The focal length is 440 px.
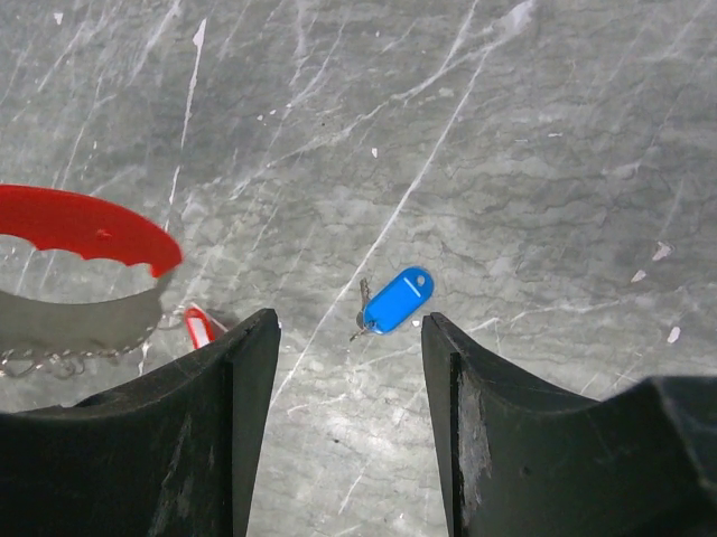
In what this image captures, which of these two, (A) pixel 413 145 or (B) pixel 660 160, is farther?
(A) pixel 413 145

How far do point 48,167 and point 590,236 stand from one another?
45.2 cm

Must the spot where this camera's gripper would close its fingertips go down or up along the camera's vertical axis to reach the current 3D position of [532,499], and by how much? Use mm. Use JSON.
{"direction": "down", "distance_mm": 16}

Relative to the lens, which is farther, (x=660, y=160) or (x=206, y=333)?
(x=206, y=333)

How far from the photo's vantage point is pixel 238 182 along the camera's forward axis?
31.5cm

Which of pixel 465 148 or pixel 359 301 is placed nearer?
pixel 465 148

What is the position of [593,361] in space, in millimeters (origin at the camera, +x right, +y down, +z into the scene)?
(115, 49, 223)

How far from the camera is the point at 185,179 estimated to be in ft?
1.098

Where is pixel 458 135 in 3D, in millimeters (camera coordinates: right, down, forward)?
(53, -75, 254)

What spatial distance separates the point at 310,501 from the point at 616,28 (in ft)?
1.072

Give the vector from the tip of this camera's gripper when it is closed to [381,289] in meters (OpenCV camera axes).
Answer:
(0.012, -0.002, 0.120)

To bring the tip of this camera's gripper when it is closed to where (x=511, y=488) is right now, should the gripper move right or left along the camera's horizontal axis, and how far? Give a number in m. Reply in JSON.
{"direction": "right", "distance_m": 0.025}

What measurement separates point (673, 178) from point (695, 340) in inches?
3.09

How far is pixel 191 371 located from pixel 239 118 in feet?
0.876

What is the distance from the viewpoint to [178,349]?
13.10 inches

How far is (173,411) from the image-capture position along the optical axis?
0.221 feet

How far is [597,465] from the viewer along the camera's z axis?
0.154ft

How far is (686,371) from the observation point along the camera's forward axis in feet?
0.682

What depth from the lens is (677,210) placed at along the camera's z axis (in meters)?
0.211

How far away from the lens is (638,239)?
0.217 metres

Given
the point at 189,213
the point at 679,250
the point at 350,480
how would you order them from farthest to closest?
the point at 189,213 → the point at 350,480 → the point at 679,250

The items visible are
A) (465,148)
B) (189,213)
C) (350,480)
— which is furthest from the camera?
(189,213)

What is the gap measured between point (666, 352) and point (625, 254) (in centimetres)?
5.1

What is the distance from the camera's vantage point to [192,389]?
7.9cm

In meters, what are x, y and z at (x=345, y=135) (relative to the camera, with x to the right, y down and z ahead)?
(-0.014, -0.083, 0.282)

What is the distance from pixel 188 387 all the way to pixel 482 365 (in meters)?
0.058

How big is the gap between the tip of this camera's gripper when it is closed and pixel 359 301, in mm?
126
